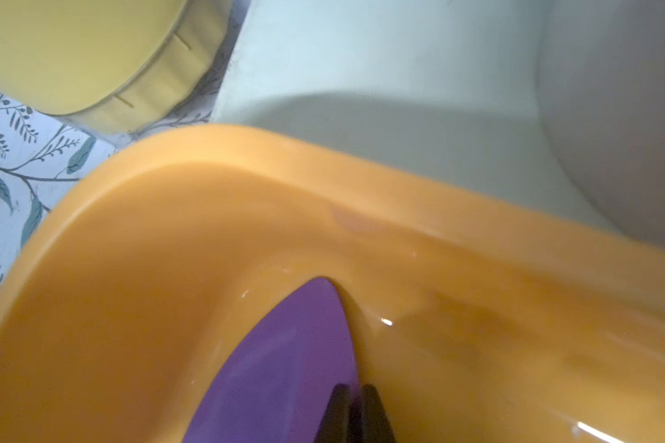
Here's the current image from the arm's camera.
Query: Does reaching the pointed purple trowel mean moving the hand left or right?
Result: Left.
